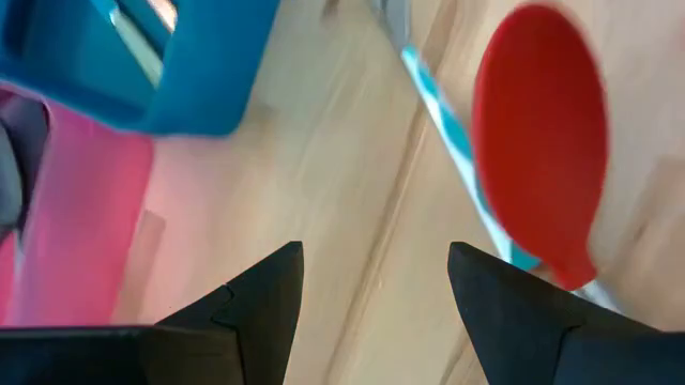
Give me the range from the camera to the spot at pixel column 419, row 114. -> That's 7.0 in.
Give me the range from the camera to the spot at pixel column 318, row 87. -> That's 7.8 in.
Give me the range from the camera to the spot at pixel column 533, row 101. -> That's 4.9 in.
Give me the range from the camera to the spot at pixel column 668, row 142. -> That's 5.6 in.
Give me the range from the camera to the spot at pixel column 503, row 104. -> That's 4.6 in.
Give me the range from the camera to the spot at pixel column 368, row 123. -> That's 7.4 in.
